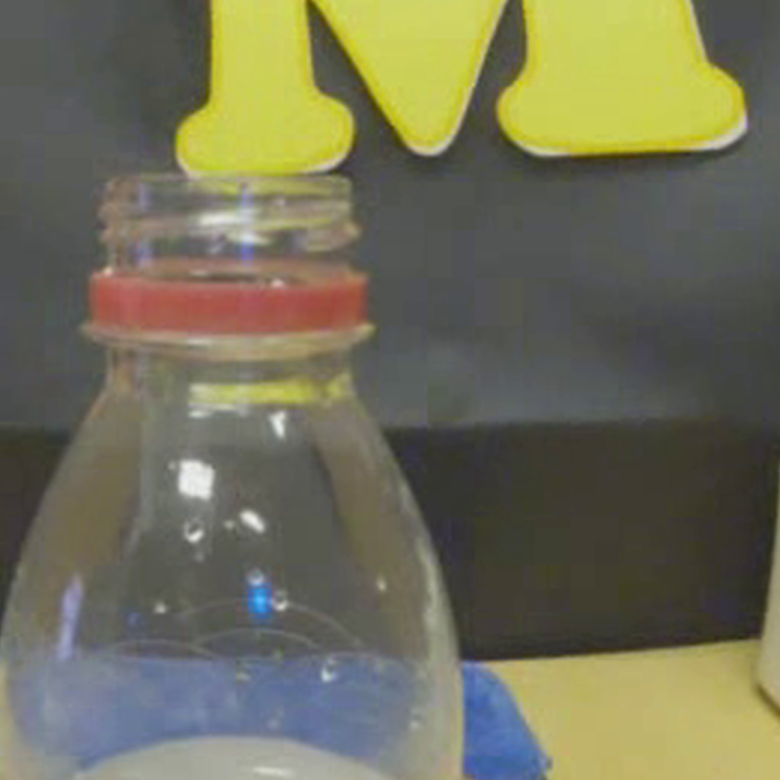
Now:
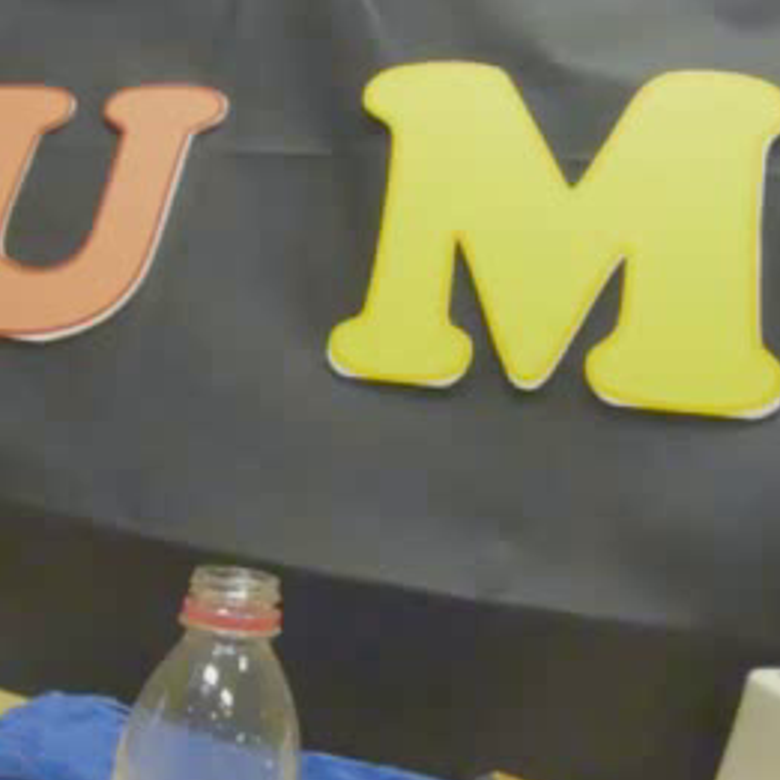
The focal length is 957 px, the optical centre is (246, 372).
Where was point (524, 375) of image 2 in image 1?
[424, 138]
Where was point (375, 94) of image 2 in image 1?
out of view
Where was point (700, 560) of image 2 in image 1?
[689, 332]
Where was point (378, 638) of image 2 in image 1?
hidden
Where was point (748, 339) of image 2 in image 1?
[689, 54]
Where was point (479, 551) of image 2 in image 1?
[423, 369]
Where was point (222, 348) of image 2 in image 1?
[51, 183]
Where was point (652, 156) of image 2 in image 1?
out of view
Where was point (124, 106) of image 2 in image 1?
out of view
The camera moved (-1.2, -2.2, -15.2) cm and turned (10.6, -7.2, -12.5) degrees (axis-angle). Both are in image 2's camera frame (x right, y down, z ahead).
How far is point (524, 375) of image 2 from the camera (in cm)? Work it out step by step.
In image 1: (424, 138)
Lens distortion: too large to triangulate
Estimated depth ~ 72.3 cm
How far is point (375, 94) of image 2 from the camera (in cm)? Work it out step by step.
In image 1: out of view, so can't triangulate
Estimated depth ~ 84.8 cm
